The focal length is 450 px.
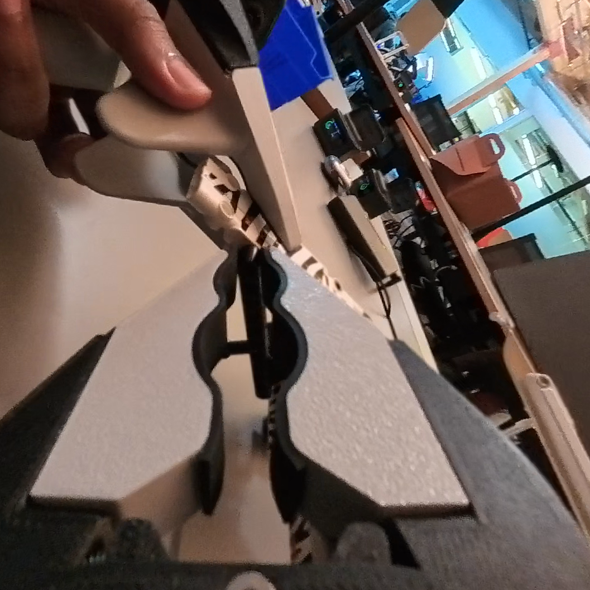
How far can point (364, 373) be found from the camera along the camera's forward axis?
0.088 meters

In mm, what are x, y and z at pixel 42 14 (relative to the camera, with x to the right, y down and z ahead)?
(-86, -96, 144)

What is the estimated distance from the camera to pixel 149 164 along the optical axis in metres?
0.167

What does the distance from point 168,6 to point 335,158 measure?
1.812ft

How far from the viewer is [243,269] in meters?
0.142

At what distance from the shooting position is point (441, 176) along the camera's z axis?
2382mm

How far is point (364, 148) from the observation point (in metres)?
0.778

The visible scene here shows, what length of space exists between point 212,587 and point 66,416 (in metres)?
0.039

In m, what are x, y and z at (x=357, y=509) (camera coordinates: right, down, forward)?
(0.009, 0.031, 0.067)

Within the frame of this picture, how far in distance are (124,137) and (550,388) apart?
435 mm

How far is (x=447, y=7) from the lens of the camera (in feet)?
8.406

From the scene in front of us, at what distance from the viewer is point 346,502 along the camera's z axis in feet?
0.223

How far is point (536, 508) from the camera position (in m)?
0.068

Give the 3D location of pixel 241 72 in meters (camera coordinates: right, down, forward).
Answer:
(-0.019, -0.076, 0.151)

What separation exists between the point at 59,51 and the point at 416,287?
6.513 ft

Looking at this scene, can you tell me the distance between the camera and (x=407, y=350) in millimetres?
95
